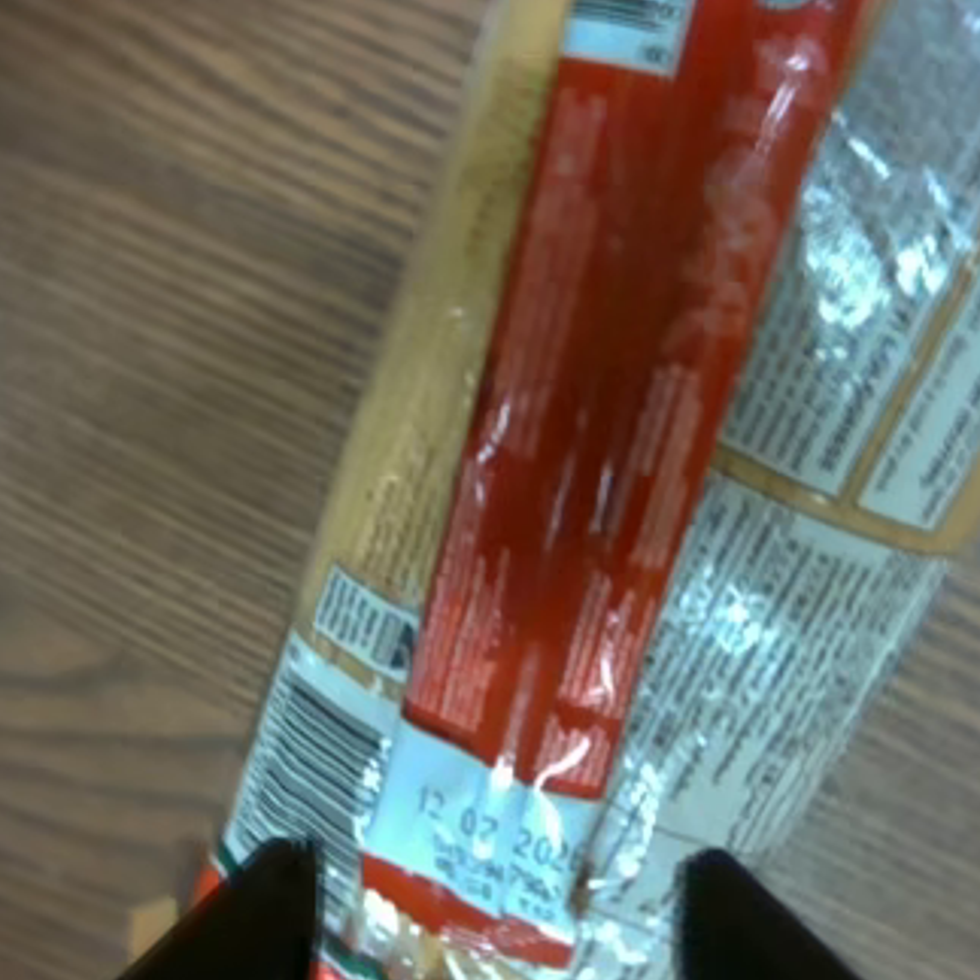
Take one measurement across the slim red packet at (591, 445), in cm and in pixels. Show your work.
True size ~ 2.8 cm
Edge pixels: (479, 410), (702, 481)
Size in pixels = sqrt((702 - 479)**2 + (481 - 410)**2) = 234 px
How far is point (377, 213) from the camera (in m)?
0.156
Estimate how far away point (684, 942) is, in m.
0.092
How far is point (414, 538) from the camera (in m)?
0.132
